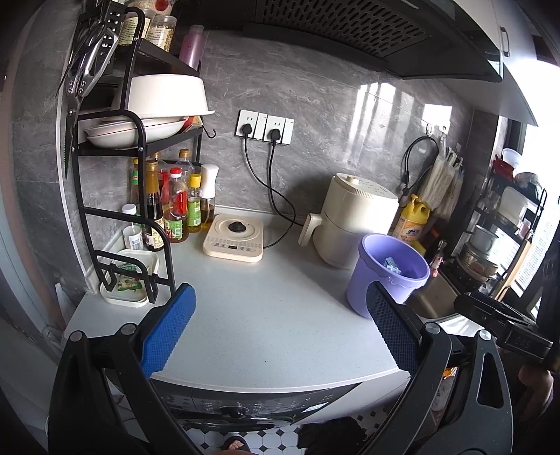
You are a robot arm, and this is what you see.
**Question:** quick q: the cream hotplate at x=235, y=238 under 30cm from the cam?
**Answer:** no

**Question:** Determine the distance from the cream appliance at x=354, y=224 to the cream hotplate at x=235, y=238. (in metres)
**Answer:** 0.348m

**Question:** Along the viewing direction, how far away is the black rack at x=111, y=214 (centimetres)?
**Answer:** 29.7cm

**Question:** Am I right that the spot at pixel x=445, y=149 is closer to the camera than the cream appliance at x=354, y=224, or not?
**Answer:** no

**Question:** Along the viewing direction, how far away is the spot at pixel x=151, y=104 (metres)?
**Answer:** 0.247m

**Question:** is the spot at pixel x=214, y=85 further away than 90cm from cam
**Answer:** no

